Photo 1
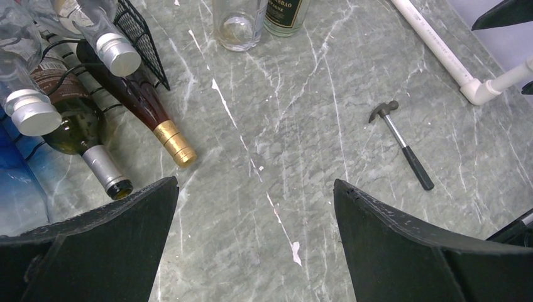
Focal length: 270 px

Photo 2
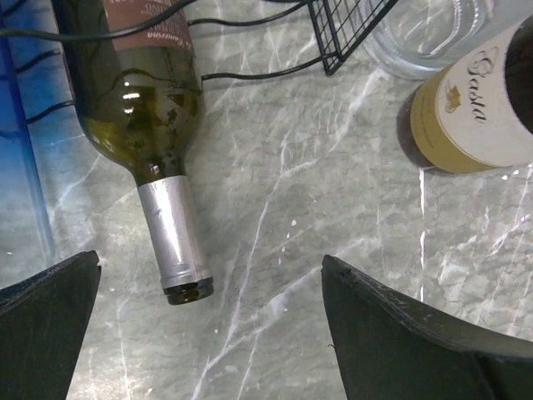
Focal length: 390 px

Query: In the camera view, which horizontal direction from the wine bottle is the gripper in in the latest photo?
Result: Left.
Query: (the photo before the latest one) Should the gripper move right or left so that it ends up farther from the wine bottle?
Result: Right.
